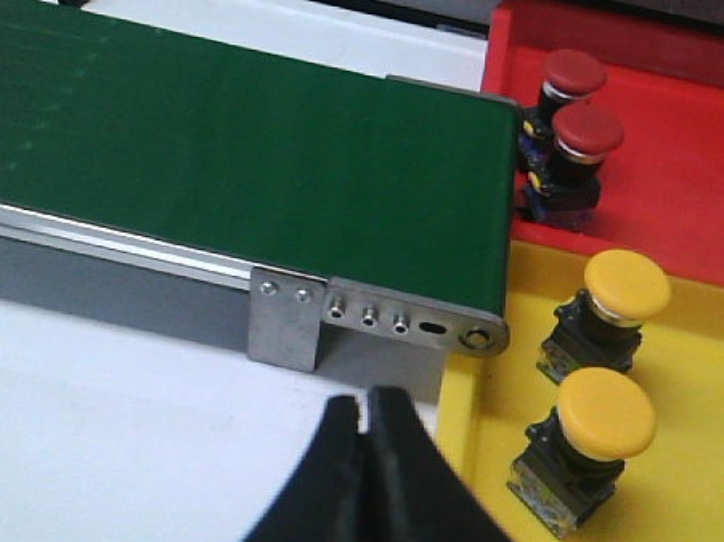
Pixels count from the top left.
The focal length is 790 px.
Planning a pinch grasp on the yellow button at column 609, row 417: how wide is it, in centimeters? The yellow button at column 609, row 417: about 3.6 centimeters.
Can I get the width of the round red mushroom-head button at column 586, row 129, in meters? 0.036 meters, roughly.
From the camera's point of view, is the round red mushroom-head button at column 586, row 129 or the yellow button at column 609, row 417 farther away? It would be the round red mushroom-head button.
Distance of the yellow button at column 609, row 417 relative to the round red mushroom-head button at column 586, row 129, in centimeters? It comes to 17.4 centimeters.
